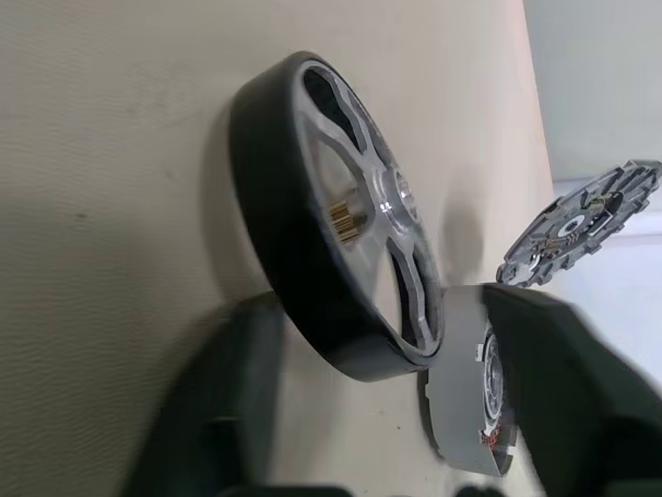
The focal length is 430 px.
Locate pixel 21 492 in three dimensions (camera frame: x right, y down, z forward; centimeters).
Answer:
(-4.3, 3.4, 6.0)

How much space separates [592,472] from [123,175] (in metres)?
0.094

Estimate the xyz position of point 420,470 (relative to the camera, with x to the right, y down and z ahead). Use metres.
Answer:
(0.039, 0.097, 0.186)

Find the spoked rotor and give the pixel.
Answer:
(335,223)

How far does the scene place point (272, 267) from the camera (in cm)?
8.7

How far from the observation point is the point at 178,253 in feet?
0.281

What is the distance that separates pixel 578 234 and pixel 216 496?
8.84 inches

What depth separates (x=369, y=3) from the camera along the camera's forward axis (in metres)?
0.169

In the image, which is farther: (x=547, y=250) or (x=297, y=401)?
(x=547, y=250)

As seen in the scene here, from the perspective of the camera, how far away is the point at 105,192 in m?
0.074

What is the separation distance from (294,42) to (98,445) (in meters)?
0.111

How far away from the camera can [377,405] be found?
6.05 inches

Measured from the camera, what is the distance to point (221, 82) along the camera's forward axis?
3.89 inches

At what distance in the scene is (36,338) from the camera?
0.063 metres

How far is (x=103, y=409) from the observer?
0.232ft

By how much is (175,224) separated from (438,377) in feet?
0.457

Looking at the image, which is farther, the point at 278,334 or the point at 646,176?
the point at 646,176

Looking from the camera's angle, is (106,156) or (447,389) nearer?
(106,156)
